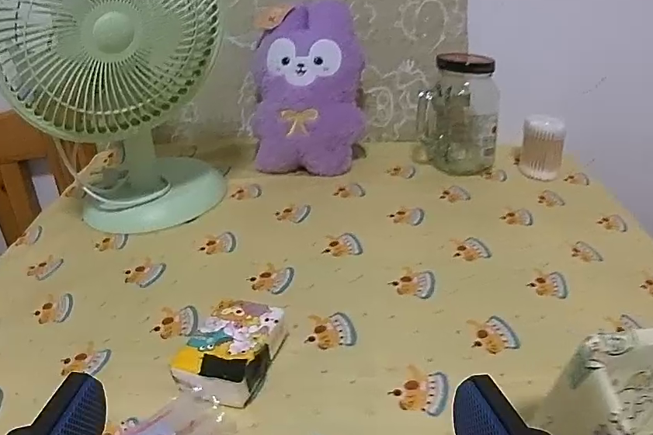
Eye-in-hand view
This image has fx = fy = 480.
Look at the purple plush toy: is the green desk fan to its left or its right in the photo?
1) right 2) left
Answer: 2) left
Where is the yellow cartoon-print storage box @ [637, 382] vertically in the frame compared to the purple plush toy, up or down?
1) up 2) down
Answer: 2) down
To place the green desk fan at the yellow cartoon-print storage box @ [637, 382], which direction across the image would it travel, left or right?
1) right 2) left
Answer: 1) right
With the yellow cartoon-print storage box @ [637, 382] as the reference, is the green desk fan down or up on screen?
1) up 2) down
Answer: 1) up
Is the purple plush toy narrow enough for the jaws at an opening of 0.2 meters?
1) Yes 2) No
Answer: 1) Yes
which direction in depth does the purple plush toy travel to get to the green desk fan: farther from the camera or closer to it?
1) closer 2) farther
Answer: 1) closer
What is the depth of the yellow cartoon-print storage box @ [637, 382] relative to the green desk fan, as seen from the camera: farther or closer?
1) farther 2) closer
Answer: 2) closer
